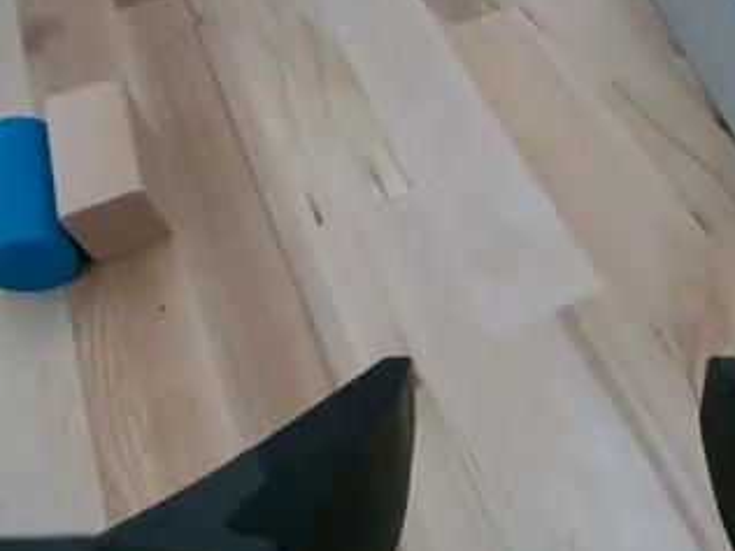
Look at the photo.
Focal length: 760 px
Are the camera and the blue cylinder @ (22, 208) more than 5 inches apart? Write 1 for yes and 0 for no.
1
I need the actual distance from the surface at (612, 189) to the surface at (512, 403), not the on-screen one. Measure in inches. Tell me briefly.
approx 3.7 inches
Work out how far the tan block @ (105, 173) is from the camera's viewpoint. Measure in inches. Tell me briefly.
11.0 inches, roughly.
